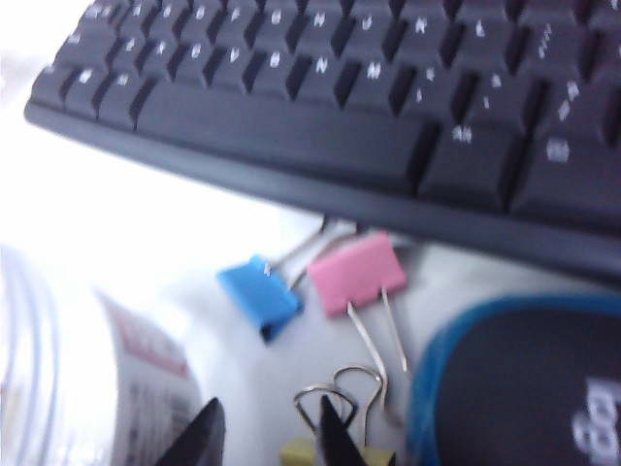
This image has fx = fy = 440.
Query: Does the TCP fall short of the blue binder clip at pixel (259, 295) after 0.017 m along its heading?
Result: yes
Query: So is the black keyboard at pixel (388, 108) left of the fingers, or right of them?
Result: right
Query: how far from the pink binder clip at pixel (357, 274) are the gripper tips right now
Result: about 0.05 m
Query: If the hand keeps moving straight where it points, how far until the fingertips are level with the black keyboard at pixel (388, 108)?
Result: about 0.07 m
Query: left/right distance from the fingertips to the blue binder clip at pixel (259, 295)
Result: left: 0.01 m
